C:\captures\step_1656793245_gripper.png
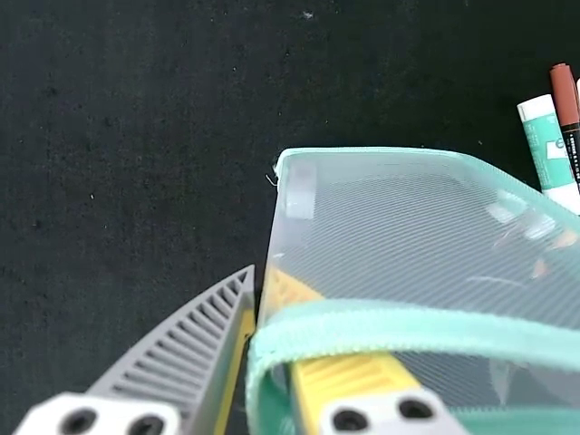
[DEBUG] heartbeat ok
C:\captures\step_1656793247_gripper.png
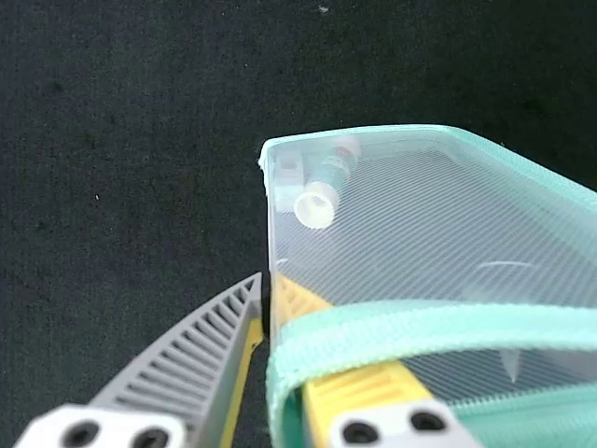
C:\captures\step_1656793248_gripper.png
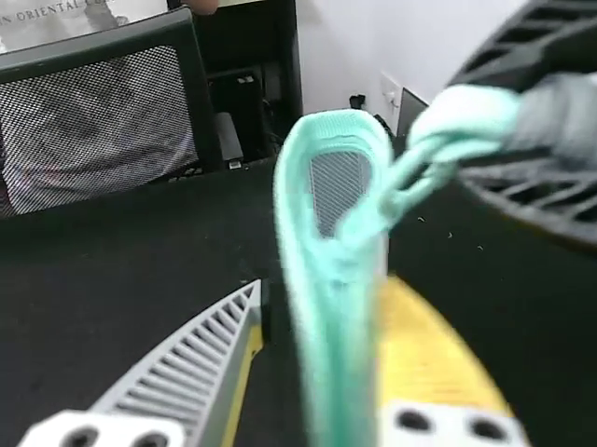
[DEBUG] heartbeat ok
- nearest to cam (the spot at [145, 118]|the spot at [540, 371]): spot at [540, 371]
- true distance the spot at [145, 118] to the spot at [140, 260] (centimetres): 32
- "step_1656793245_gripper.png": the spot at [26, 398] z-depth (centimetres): 28
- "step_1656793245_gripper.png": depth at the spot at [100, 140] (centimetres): 28
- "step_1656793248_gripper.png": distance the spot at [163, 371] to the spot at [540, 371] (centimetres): 30
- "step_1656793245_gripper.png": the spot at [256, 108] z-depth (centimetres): 28
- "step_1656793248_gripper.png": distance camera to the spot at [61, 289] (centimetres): 39
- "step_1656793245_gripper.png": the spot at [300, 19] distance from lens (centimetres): 28
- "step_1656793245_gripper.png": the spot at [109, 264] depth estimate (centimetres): 28
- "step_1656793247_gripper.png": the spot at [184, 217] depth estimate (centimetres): 27
